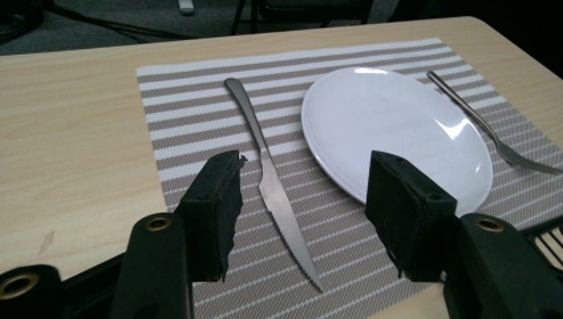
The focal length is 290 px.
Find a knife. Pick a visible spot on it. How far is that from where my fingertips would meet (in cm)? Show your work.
Where the fingertips would meet: pixel (306, 178), depth ≈ 11.4 cm
Knife: pixel (274, 196), depth ≈ 24.9 cm
Ahead = object depth - fingertip depth = 24.9 - 11.4 = 13.5 cm
Right of the fingertips ≈ -1.6 cm
Down from the fingertips ≈ 2.4 cm
Distance = sqrt(ahead^2 + right^2 + down^2) = sqrt(13.5^2 + (-1.6)^2 + 2.4^2) = 13.8 cm
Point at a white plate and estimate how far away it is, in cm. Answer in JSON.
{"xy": [372, 109], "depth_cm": 32.7}
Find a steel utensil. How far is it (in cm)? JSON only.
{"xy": [513, 157], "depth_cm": 32.4}
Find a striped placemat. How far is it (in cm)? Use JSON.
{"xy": [194, 117], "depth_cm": 28.7}
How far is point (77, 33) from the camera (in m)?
1.304
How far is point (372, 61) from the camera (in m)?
0.396
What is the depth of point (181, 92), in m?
0.304
